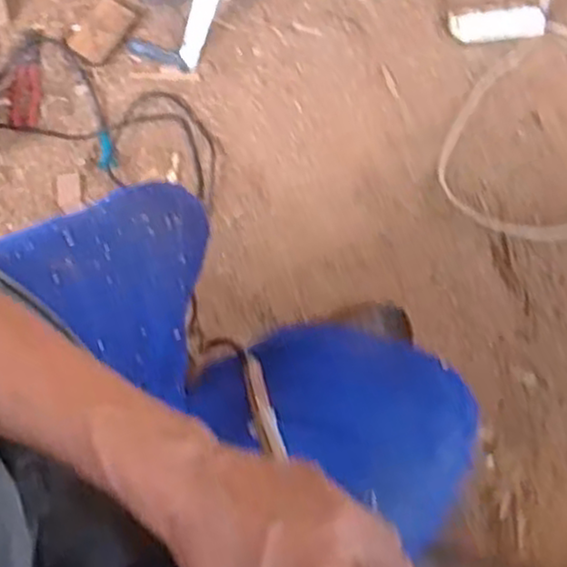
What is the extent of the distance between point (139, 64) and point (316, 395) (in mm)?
884

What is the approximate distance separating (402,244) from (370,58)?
0.335 metres

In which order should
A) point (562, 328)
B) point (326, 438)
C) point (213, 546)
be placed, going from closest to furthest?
point (213, 546)
point (326, 438)
point (562, 328)

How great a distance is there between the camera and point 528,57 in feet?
4.146

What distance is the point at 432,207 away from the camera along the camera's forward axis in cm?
125.9

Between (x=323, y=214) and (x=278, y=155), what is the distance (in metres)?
0.132

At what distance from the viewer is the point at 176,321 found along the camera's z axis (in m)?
0.621

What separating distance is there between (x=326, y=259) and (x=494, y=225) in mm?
284

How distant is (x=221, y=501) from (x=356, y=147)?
3.158ft

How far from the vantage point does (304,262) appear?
4.115 ft

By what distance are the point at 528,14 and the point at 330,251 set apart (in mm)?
552

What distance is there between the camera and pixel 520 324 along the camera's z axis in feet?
4.087

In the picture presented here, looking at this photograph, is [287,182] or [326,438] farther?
[287,182]

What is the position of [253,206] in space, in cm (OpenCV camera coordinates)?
(-5.4, -14.0, 126.4)

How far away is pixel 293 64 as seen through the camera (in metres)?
1.263

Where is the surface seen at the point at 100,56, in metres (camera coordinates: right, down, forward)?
(-0.336, -0.415, 1.247)

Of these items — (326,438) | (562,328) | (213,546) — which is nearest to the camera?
(213,546)

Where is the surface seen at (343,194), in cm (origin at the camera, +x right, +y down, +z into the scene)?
(10.2, -16.1, 126.8)

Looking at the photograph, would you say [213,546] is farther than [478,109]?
No

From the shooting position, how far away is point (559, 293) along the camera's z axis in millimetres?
1241

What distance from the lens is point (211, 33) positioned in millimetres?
1252

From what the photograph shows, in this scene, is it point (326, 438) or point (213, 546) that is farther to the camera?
point (326, 438)

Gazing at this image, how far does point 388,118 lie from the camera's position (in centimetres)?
126.4
